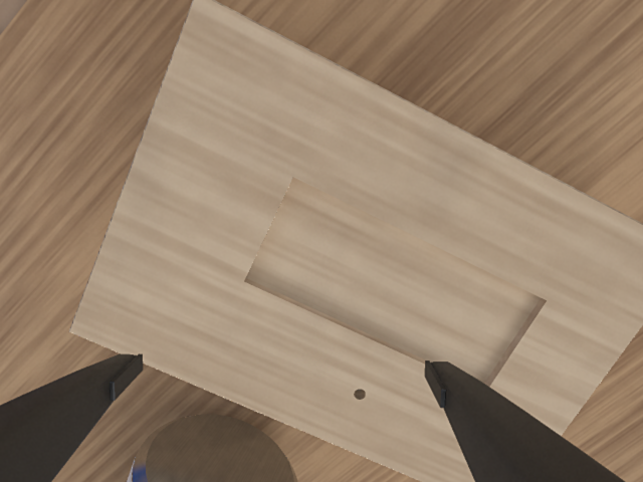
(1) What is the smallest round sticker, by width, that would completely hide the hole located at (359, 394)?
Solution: 0.4 cm
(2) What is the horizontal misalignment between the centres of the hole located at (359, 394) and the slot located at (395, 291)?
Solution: 4.0 cm
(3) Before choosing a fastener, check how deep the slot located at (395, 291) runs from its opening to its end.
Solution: 0.4 cm
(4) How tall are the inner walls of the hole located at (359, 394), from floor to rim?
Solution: 0.5 cm
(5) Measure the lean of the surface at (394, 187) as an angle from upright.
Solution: 90°
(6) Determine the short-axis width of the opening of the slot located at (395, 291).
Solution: 3.8 cm
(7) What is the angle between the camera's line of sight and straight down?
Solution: 15°
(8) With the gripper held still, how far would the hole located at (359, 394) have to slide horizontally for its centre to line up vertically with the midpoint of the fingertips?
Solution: 3.3 cm
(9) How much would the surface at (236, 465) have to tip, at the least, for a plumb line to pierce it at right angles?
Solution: 90°
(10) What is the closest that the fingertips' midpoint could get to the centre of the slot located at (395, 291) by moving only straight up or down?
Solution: 3.8 cm
